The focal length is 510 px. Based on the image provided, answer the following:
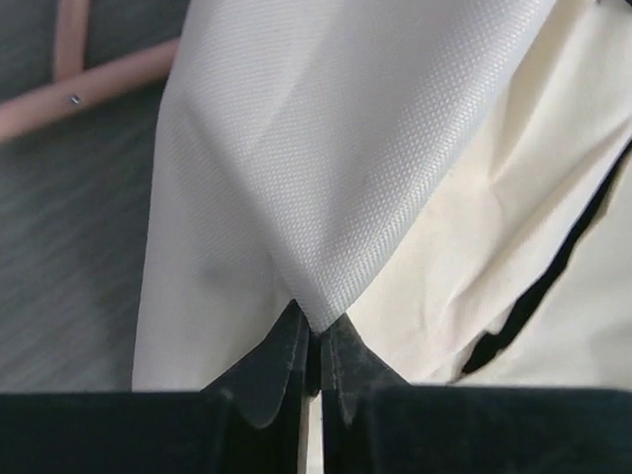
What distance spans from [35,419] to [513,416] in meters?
0.031

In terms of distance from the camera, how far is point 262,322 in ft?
0.541

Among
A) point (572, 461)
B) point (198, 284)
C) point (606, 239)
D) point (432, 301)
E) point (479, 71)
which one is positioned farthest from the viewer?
point (606, 239)

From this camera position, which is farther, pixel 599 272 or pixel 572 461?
pixel 599 272

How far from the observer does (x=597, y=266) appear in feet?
0.966

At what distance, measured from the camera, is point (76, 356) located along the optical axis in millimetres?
248

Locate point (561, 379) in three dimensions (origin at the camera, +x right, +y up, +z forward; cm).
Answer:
(14.7, -8.5, 29.7)

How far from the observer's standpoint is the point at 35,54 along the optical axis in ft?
0.746

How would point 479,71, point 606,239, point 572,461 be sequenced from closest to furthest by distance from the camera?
point 572,461
point 479,71
point 606,239

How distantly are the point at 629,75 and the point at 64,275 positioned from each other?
312 mm

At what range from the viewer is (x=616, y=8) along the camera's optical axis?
10.47 inches

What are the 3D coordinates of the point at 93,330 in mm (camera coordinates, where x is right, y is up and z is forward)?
(-110, -46, 250)

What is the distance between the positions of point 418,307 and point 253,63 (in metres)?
0.160

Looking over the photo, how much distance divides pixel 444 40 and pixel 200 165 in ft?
0.258

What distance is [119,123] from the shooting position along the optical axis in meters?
0.245

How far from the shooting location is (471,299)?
26.9 cm

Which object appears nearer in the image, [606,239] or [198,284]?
[198,284]

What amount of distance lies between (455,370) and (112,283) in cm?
18.8

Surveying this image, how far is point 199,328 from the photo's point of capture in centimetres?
17.9

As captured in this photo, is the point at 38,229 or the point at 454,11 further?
the point at 38,229

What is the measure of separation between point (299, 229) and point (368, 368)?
0.052 meters

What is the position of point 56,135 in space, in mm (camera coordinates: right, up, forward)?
(-120, 47, 235)

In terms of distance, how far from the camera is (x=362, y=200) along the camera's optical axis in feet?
0.429
